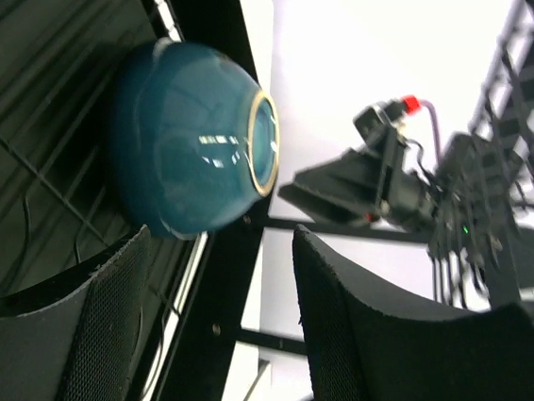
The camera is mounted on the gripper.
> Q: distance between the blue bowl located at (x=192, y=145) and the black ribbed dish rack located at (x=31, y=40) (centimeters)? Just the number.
9.3
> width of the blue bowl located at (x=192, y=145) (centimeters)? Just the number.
10.4
